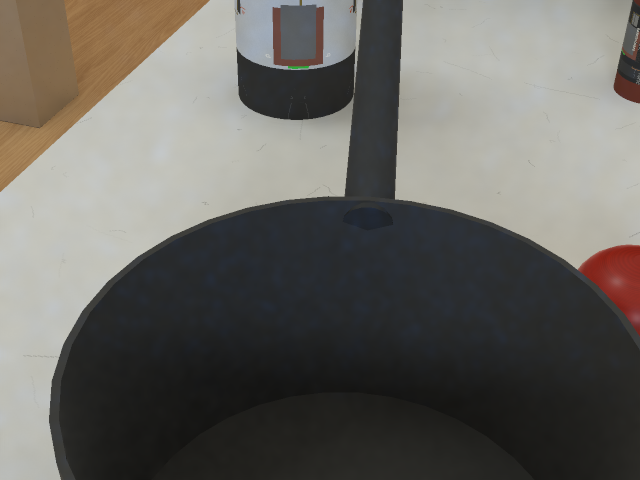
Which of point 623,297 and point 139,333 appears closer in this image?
point 139,333

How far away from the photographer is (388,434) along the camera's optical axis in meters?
0.43

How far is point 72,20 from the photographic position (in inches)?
91.74

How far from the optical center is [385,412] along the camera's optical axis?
0.44m

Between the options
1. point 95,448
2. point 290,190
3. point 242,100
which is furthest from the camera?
point 242,100

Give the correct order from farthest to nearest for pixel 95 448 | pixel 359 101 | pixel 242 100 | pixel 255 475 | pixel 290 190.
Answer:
pixel 242 100 → pixel 290 190 → pixel 359 101 → pixel 255 475 → pixel 95 448

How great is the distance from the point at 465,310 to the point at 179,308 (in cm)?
12.3

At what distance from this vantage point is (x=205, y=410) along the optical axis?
0.42 metres

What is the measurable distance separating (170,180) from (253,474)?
25.2 centimetres

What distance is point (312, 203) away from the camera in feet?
1.26

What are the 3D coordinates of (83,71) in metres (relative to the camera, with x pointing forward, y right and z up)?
(2.105, -0.539, 0.384)

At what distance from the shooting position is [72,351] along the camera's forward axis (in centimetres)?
31.4

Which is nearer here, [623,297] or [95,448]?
[95,448]

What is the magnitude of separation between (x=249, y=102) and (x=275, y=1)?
0.288 ft

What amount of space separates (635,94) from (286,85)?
0.869 feet

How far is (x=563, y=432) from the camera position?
379mm

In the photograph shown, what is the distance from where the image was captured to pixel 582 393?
360 mm

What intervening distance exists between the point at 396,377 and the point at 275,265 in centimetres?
8.8

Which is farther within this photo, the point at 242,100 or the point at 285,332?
the point at 242,100

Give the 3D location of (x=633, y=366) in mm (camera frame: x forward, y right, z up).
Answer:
(320, 109, -44)

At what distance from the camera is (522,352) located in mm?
388

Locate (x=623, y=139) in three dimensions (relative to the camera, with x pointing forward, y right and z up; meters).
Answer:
(0.655, 0.215, 0.071)

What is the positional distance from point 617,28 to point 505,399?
50.8 centimetres
